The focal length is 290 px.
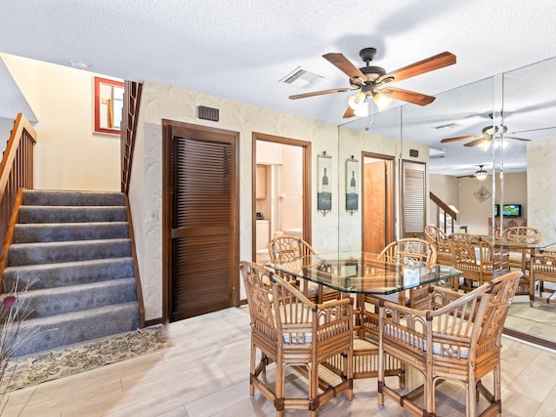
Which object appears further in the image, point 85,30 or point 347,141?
point 347,141

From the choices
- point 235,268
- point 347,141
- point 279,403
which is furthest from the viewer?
point 347,141

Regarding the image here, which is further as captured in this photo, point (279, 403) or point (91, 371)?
point (91, 371)

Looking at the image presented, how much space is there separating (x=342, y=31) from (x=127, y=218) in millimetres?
3379

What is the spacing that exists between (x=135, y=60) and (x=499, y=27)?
3.02 meters

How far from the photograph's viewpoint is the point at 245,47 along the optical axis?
2.47 m

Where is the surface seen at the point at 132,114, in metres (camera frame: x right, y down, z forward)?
(-1.73, -1.12, 3.59)

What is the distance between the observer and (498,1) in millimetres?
1836

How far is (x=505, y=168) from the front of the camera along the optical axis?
9.87 ft

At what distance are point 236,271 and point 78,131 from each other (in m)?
3.79

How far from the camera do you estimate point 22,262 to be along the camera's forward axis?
10.1 ft

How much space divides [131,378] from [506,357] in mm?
3008

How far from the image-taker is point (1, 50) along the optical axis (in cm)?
261

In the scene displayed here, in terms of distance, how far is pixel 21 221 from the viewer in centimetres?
343

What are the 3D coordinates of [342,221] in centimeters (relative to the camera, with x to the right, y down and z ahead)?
(108, 21, 481)

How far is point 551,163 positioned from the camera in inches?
112

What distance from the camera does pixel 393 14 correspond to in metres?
1.98

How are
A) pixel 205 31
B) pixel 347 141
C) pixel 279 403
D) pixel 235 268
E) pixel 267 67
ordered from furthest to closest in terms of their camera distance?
pixel 347 141 → pixel 235 268 → pixel 267 67 → pixel 205 31 → pixel 279 403

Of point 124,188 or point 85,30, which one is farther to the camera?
point 124,188

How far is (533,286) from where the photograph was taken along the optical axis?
309 cm

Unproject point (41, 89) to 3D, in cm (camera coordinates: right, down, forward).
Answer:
(-369, -187, 476)

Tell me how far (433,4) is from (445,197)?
2.65 m

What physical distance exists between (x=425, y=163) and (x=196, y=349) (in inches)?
149
